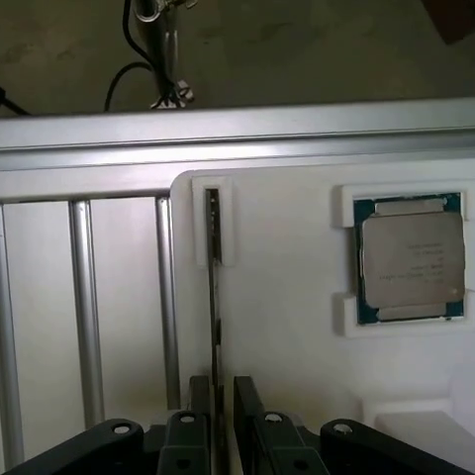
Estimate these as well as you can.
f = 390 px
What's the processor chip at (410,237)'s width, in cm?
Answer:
4.3 cm wide.
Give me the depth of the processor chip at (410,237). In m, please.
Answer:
About 0.157 m from the camera.
